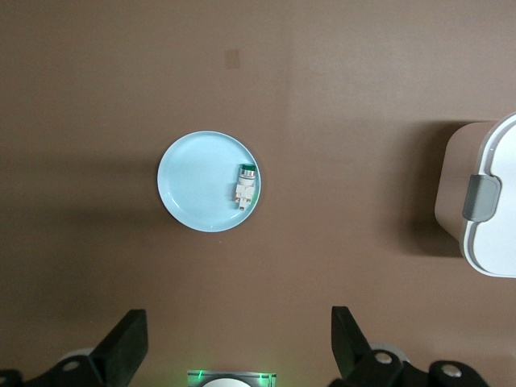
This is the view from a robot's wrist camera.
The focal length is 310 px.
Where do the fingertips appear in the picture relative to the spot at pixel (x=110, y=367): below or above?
above
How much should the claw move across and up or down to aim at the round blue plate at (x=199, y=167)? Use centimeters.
10cm left, 8cm up
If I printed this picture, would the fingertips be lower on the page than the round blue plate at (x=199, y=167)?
yes
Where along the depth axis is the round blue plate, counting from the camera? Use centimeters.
57cm
